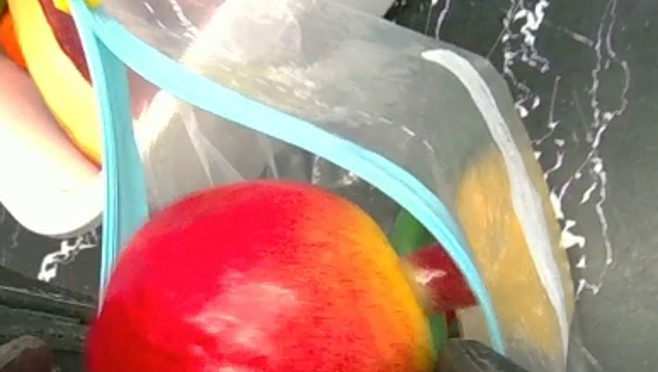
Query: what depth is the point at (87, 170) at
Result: 413 millimeters
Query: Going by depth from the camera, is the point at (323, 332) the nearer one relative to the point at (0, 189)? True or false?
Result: true
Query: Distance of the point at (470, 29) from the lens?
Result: 446 millimeters
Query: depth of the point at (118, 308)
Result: 150 millimeters
